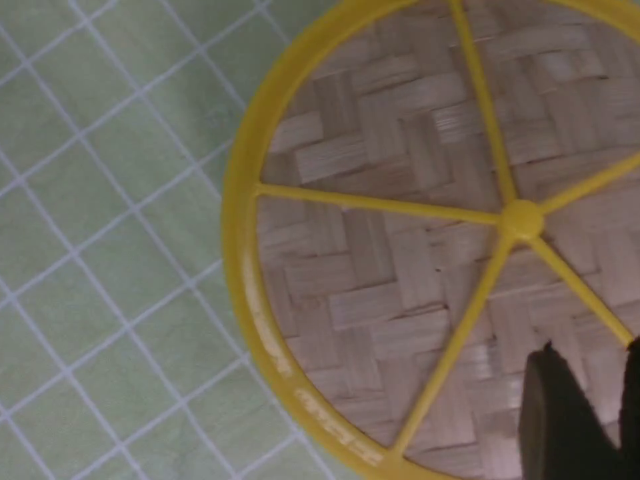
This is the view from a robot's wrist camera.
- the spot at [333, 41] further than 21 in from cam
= No
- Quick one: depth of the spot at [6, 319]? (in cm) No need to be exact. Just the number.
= 32
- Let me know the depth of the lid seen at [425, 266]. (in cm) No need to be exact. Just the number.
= 24
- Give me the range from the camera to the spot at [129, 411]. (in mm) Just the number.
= 310
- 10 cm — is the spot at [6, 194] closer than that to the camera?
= No
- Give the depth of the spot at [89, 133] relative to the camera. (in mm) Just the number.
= 322
